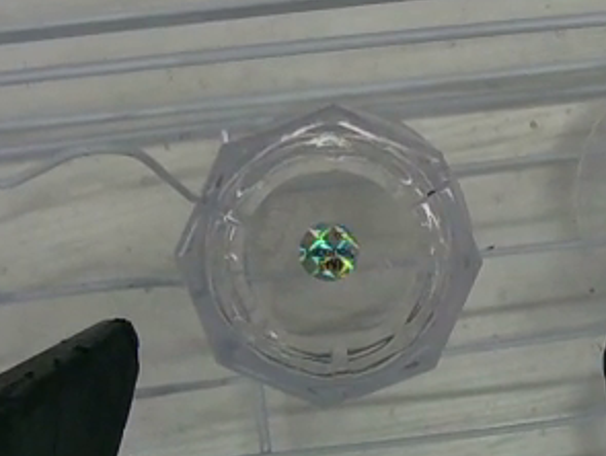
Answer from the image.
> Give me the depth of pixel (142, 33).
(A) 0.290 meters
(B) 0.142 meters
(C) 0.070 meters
(A) 0.290 meters
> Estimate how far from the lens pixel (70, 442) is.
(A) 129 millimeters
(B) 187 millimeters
(A) 129 millimeters
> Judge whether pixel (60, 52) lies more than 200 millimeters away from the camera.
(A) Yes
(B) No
(A) Yes
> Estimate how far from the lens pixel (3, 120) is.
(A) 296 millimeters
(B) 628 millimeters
(A) 296 millimeters
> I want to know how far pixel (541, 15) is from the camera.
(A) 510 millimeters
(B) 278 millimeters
(B) 278 millimeters
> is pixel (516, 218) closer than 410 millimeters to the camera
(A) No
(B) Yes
(B) Yes
